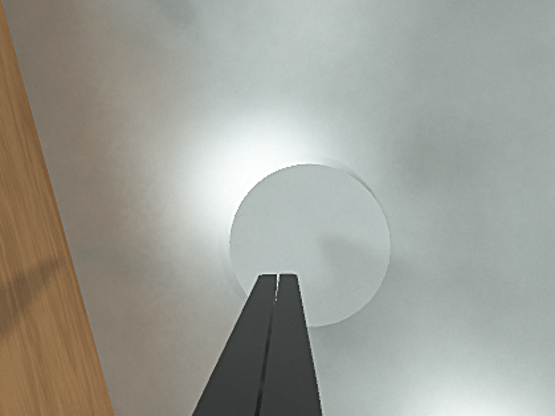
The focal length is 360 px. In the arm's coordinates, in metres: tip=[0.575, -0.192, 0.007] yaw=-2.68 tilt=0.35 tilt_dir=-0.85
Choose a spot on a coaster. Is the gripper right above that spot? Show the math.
Coaster: pixel (313, 239)
Spot straight below the gripper: (300, 240)
Error right in the picture ≈ 0.007 m
Error up in the picture ≈ 0.001 m
Picture right, in the arm's axes = (cos(yaw), sin(yaw)) = (cos(-2.68), sin(-2.68)) = (-0.895, -0.445)
Picture up, in the arm's axes = (-sin(yaw), cos(yaw)) = (0.445, -0.895)
Move = error right · picture right + error up · picture up = 0.007 · (-0.895, -0.445) + 0.001 · (0.445, -0.895) = (-0.006, -0.004) m
New position = tip + move = (0.575, -0.192) + (-0.006, -0.004) = (0.569, -0.196) m
Distance to move = √((-0.006)² + (-0.004)²) = 0.007 m
Lined up (within 0.02 m)? 0.007 < 0.02, so yes
